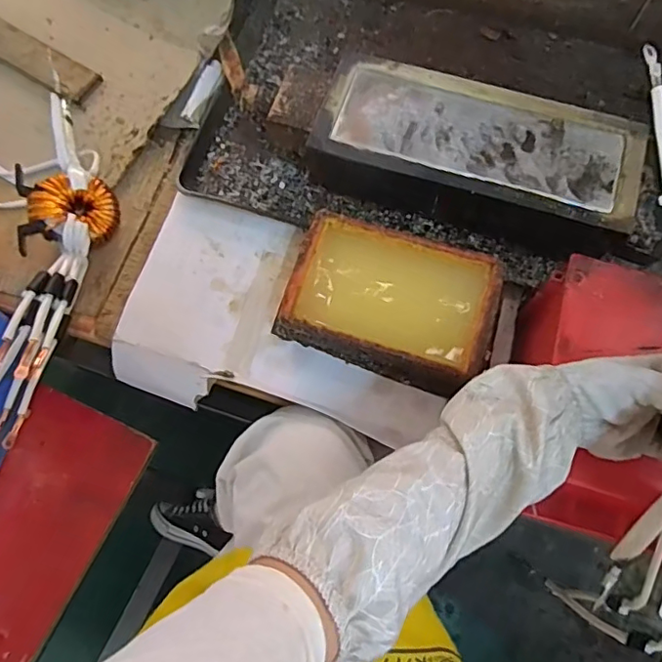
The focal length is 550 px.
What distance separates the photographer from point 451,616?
3.976 ft

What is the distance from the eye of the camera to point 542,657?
1172 millimetres

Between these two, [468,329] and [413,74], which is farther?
[413,74]

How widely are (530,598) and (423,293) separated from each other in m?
0.995

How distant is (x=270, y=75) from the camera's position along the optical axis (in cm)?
71.2

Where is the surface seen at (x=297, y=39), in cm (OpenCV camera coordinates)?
(-4.5, -38.7, 73.1)

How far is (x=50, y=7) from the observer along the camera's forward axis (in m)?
0.775

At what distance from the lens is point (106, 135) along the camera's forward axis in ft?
2.329

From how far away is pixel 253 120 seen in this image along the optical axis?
688mm

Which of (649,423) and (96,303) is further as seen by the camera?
(96,303)

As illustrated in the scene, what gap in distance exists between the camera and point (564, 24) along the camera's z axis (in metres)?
0.736

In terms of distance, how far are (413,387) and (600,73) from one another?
48.6 centimetres

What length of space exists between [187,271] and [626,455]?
18.34 inches

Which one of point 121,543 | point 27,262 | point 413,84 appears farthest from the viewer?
point 121,543

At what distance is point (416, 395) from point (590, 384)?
21.4cm

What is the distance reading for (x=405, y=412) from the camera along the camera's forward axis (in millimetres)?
576

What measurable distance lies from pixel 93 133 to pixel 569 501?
0.697 meters

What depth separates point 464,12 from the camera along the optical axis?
0.748m

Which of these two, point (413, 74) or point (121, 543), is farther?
point (121, 543)

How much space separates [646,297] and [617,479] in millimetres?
163

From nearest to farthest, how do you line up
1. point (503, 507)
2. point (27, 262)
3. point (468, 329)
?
1. point (503, 507)
2. point (468, 329)
3. point (27, 262)

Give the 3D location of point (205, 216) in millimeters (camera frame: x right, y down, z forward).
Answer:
(-145, -133, 637)

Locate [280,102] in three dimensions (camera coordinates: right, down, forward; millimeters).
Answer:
(-56, -254, 610)
